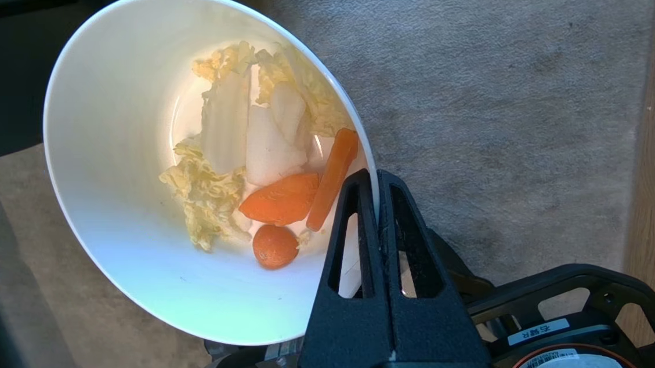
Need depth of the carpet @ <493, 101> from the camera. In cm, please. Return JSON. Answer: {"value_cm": 69.5}
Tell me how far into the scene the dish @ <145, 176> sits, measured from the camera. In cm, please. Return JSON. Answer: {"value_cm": 16.9}
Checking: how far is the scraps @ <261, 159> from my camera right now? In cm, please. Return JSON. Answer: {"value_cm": 15.4}
